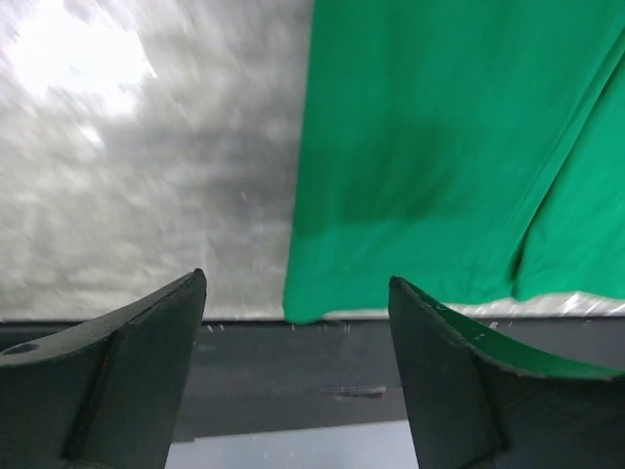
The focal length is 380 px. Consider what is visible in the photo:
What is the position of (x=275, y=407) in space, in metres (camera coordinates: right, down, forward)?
(-0.025, 0.120, 0.268)

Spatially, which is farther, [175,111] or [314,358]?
[314,358]

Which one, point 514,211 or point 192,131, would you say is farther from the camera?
point 514,211

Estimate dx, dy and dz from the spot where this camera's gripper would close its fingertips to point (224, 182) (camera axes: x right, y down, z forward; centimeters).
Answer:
(-3.1, -4.1, 1.1)

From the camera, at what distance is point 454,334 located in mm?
88

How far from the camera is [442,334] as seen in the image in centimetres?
8.9

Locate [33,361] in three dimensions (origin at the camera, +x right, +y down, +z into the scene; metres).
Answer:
(-0.046, 0.020, 0.062)

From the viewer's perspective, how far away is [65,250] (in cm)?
17.0

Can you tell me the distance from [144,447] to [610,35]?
207mm

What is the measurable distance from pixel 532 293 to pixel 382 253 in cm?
9.9

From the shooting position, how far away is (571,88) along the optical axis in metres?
0.152

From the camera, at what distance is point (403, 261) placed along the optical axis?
0.651 ft

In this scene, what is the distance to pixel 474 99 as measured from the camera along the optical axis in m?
0.151

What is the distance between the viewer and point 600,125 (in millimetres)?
163

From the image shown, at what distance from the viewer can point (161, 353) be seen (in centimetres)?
10.7

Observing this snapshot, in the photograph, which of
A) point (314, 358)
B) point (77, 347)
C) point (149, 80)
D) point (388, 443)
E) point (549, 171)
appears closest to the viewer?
point (77, 347)

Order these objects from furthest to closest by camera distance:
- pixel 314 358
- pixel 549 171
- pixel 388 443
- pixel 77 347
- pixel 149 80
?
pixel 388 443 > pixel 314 358 > pixel 549 171 > pixel 149 80 > pixel 77 347

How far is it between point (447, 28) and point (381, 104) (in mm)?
34

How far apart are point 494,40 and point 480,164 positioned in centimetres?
5.1

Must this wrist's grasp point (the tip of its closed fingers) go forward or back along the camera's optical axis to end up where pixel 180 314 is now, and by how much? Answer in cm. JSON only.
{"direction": "back", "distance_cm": 2.7}

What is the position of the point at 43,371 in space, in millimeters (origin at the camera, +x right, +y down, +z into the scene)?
(-43, 22, 61)

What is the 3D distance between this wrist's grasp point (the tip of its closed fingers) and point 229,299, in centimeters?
6.9

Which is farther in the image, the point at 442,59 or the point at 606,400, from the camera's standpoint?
the point at 442,59

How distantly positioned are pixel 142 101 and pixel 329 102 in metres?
0.068

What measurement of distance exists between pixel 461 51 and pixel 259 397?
23.1 centimetres

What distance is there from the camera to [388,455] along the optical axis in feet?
1.172

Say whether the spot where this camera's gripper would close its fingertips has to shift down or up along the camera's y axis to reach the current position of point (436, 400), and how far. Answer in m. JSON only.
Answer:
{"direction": "down", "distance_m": 0.022}
